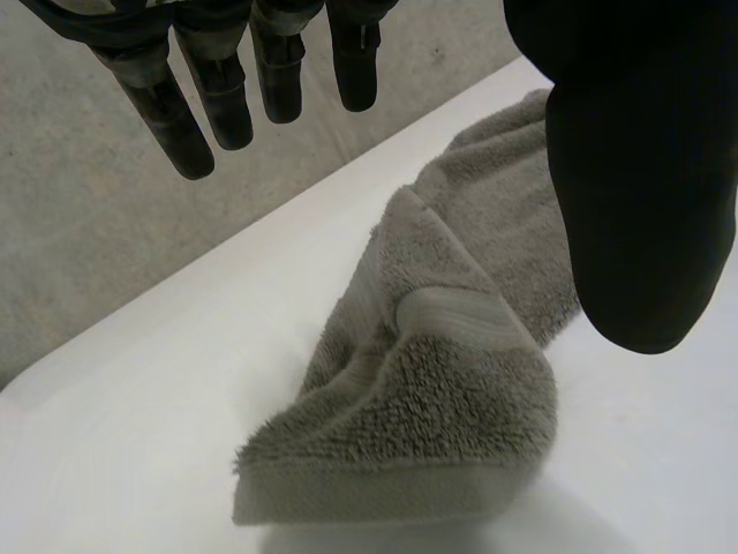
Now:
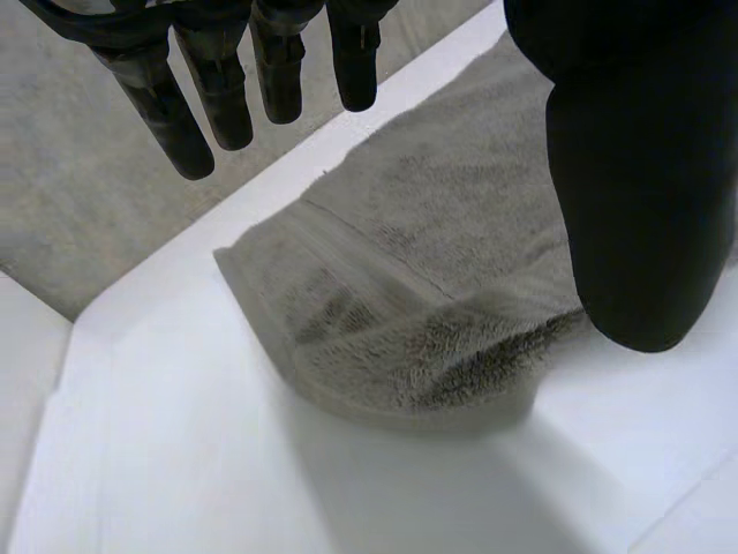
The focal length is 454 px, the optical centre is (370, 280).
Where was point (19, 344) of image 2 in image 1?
out of view
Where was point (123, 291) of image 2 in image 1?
[53, 363]
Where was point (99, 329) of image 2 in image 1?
[20, 399]
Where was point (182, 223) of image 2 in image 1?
[121, 301]
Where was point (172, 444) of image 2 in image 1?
[49, 513]
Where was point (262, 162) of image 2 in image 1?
[201, 248]
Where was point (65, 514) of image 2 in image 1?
out of view
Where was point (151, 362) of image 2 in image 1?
[56, 434]
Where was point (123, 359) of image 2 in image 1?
[32, 430]
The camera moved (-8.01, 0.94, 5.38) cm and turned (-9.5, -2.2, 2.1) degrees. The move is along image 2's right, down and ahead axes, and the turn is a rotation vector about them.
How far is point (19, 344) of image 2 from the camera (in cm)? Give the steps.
Same point in image 1: out of view, so can't triangulate
Depth by eye: about 43.5 cm
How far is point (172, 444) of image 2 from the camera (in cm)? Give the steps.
Same point in image 1: (49, 513)
Lens distortion: small
Without the rotation = (49, 513) rotated by (9.5, 2.2, -2.1) degrees = (101, 430)
Shift in x = 101 - 172 = -71 px
Pixels from centre = 101 - 370 = -269 px
Depth = (focal length * move right - pixels from centre * move ahead) / shift = (454 * (-8.01) - (-269) * 5.38) / (-71) = (-3636.54 - (-1447.22)) / (-71) = -2189.32 / (-71) = 30.8 cm
